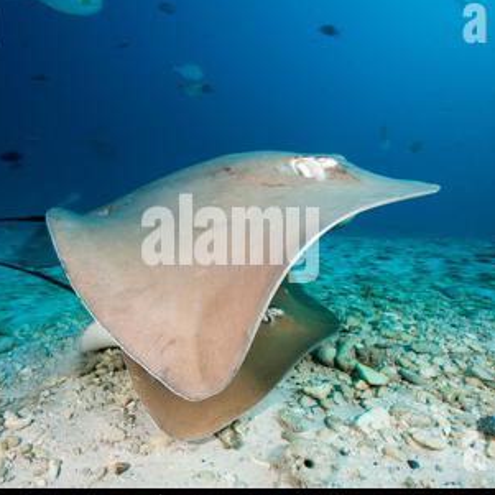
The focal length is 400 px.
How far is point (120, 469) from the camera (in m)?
1.724
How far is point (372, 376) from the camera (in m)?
2.348
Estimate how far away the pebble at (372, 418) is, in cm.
196.1
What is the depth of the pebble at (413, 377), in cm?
236.5
